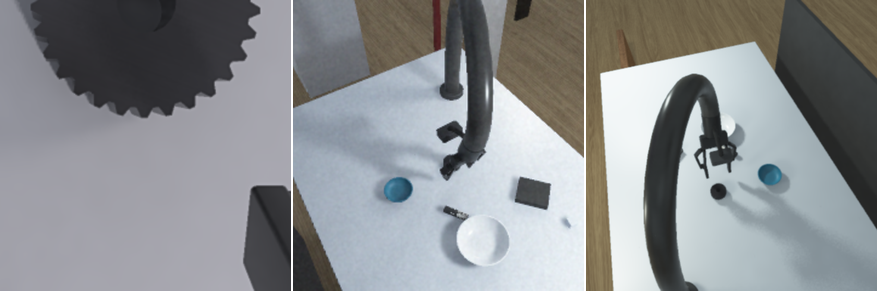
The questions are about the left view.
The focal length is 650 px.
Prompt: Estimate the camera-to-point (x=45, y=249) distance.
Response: About 181 mm.

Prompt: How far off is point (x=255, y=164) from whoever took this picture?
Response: About 187 mm.

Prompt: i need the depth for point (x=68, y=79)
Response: About 177 mm.

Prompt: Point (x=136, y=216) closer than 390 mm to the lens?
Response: Yep.

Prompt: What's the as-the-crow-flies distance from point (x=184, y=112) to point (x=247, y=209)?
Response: About 33 mm.

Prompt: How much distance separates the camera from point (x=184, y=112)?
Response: About 182 mm.

